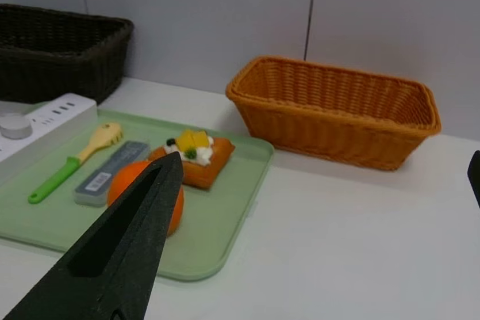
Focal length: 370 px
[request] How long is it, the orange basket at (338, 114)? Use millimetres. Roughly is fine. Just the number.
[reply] 273
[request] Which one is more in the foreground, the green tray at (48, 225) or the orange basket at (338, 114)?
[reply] green tray
